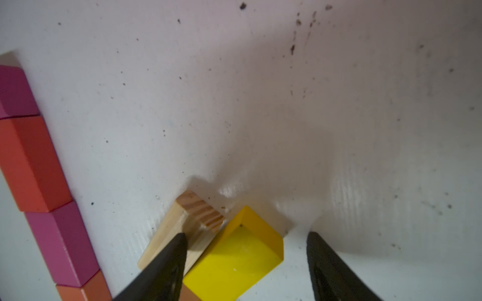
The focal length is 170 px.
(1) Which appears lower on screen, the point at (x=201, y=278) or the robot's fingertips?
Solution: the point at (x=201, y=278)
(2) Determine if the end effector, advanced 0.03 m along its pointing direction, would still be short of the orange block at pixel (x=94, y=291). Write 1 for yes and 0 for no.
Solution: 0
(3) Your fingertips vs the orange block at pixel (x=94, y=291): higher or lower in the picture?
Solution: higher
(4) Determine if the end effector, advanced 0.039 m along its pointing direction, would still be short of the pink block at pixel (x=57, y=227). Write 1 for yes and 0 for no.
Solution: 0
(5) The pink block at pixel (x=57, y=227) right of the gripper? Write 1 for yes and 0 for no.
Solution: 0
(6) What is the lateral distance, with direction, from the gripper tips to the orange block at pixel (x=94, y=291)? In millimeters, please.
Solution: left 122 mm
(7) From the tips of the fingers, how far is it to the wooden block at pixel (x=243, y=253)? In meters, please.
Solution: around 0.004 m
